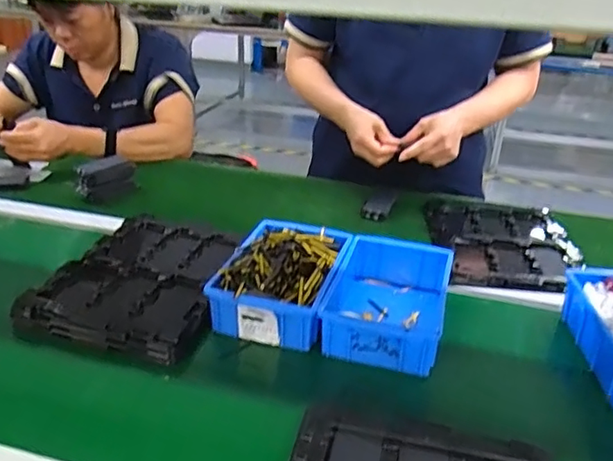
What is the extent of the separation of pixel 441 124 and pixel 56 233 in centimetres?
82.0

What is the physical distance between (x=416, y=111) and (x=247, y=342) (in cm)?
56.4

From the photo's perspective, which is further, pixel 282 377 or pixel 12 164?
pixel 12 164

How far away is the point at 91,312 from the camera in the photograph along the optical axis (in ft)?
2.214

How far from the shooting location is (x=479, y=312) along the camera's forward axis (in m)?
0.734

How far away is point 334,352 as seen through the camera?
24.84 inches

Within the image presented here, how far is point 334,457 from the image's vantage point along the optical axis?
0.483 meters

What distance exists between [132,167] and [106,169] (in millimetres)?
46

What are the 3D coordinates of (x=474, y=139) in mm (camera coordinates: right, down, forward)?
(331, -178, 1093)

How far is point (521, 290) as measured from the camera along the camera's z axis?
75.8 centimetres

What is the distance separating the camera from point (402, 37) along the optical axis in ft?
3.203

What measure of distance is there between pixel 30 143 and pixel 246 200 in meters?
0.418

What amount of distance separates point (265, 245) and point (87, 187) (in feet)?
1.431

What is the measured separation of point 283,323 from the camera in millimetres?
633

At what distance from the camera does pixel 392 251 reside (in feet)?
2.520

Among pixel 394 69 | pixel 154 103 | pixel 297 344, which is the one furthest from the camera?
pixel 154 103

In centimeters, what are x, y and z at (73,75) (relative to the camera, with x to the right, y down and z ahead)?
(-55.2, -36.6, 131.3)

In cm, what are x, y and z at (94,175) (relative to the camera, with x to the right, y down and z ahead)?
(-37.2, -9.7, 97.5)

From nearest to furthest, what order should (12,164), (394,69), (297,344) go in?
(297,344)
(394,69)
(12,164)

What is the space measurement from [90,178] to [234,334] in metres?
0.484

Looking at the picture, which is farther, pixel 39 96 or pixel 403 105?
pixel 39 96

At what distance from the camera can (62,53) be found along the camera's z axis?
131.0cm

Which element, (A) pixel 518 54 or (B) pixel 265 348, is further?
(A) pixel 518 54
